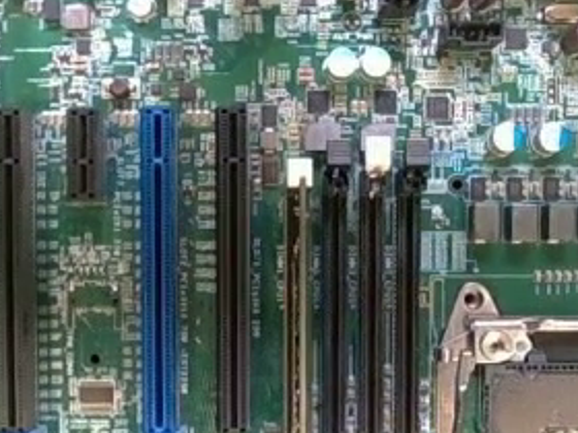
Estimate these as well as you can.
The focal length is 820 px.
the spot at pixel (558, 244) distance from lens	23.1 centimeters.
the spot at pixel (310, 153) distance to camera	22.9 centimeters.
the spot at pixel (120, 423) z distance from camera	22.4 centimeters.
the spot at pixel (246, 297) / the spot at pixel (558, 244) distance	8.9 centimeters.
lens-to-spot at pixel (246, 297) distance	22.5 centimeters.
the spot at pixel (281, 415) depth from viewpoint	22.6 centimeters.
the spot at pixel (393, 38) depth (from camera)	23.3 centimeters.
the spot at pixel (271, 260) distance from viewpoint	22.8 centimeters.
